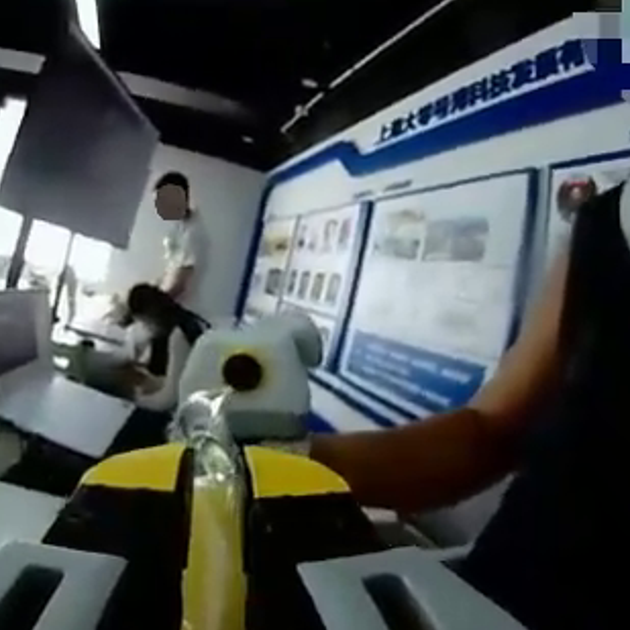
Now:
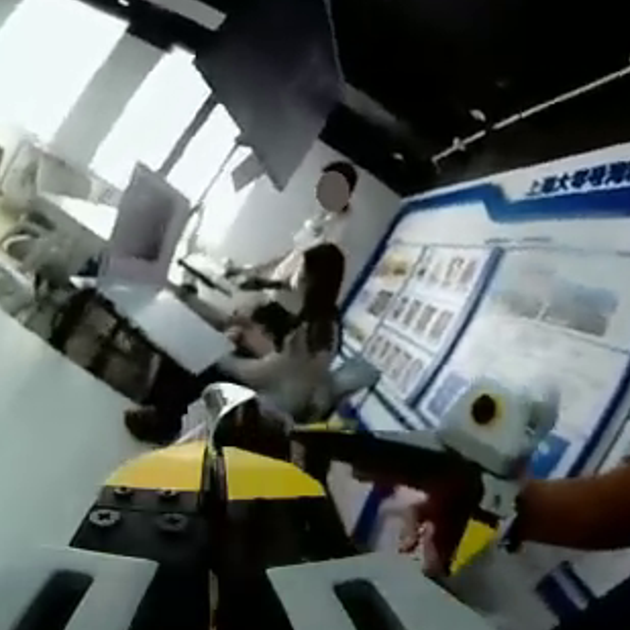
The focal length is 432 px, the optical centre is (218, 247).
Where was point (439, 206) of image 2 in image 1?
[300, 175]
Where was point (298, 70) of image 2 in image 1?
[100, 146]
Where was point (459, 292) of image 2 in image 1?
[341, 253]
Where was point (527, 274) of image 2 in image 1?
[397, 219]
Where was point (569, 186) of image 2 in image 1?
[417, 124]
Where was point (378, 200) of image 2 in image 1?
[239, 185]
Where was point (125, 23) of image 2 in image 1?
out of view
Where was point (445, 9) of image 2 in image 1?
out of view
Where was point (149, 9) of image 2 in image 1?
out of view
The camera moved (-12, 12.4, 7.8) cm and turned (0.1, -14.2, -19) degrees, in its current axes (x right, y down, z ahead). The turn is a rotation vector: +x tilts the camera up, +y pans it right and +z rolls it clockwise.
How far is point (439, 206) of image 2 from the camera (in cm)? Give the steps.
Same point in image 1: (300, 175)
Lens distortion: too large to triangulate
Estimated depth ≈ 324.0 cm
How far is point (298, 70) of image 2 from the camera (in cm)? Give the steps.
Same point in image 1: (100, 146)
Lens distortion: too large to triangulate
Estimated depth ≈ 85.9 cm
